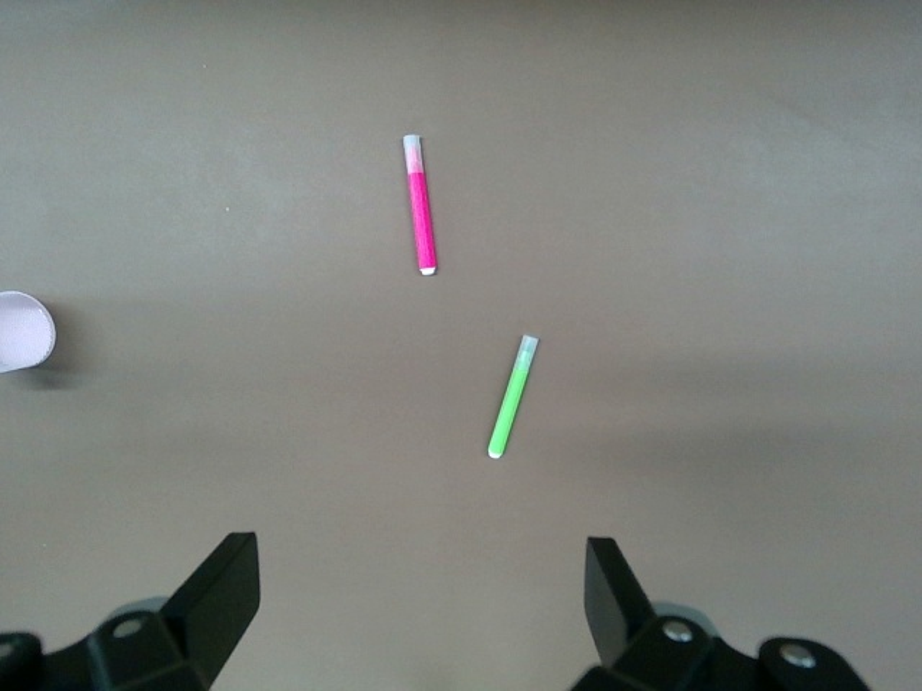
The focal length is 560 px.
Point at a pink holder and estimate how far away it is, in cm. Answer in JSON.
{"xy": [20, 333], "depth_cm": 54.5}
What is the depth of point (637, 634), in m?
0.110
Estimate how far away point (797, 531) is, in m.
0.584
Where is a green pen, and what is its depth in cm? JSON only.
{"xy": [512, 396], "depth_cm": 57.0}
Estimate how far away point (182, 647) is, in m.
0.113
